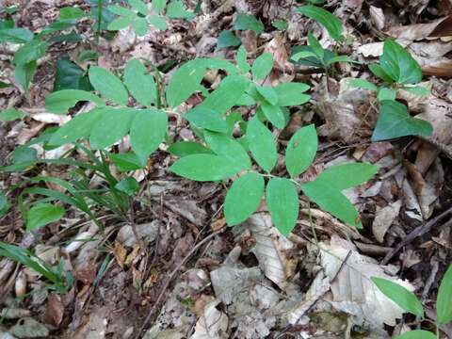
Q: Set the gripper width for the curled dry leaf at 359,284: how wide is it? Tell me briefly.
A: 2.1 inches, roughly.
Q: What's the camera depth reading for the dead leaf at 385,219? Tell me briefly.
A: 17.7 inches or so.
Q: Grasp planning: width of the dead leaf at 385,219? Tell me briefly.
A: It's about 0.6 inches across.
